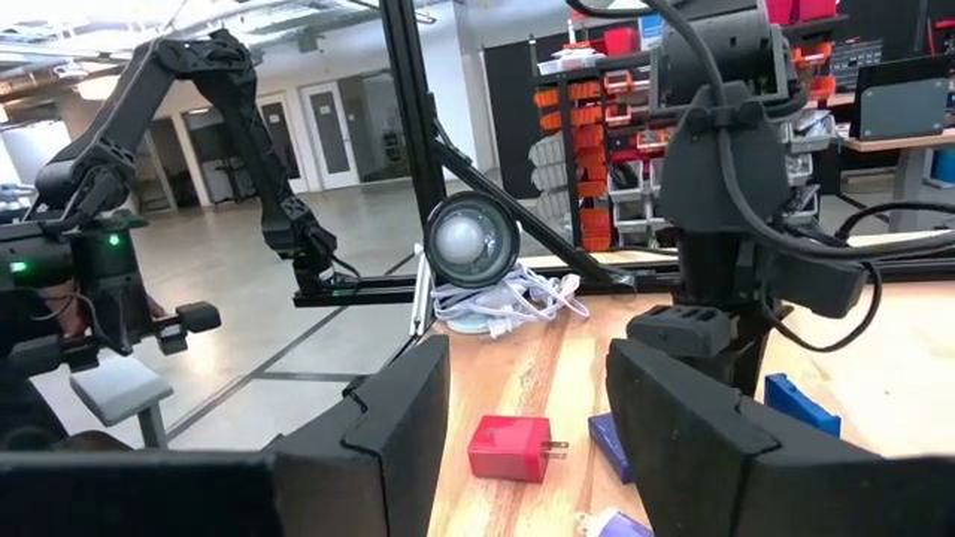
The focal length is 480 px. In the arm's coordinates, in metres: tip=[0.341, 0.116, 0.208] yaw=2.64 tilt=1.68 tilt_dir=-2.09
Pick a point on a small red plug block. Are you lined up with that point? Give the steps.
Small red plug block: pixel (509, 446)
Where the gripper would land if lowered vertically: below the image
Error right in the image ≈ -0.018 m
Error up in the image ≈ 0.215 m
Image right, in the arm's axes = (cos(yaw), sin(yaw)) = (cos(2.64), sin(2.64)) = (-0.877, 0.481)
Image up, in the arm's axes = (-sin(yaw), cos(yaw)) = (-0.481, -0.877)
Move = error right × image right + error up × image up = -0.018 × (-0.877, 0.481) + 0.215 × (-0.481, -0.877) = (-0.088, -0.197) m
New position = tip + move = (0.341, 0.116) + (-0.088, -0.197) = (0.253, -0.081) m
Length of the move = √((-0.088)² + (-0.197)²) = 0.216 m
Lined up (within 0.02 m)? 0.216 ≥ 0.02, so no
